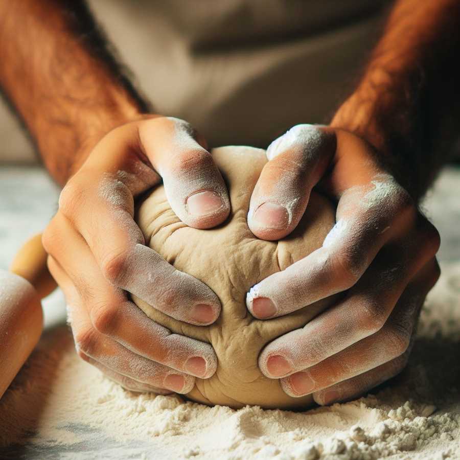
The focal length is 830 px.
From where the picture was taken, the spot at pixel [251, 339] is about 41.3 centimeters away.
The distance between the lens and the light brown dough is 41.6 centimeters.
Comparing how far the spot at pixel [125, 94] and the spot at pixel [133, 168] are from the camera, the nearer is the spot at pixel [133, 168].
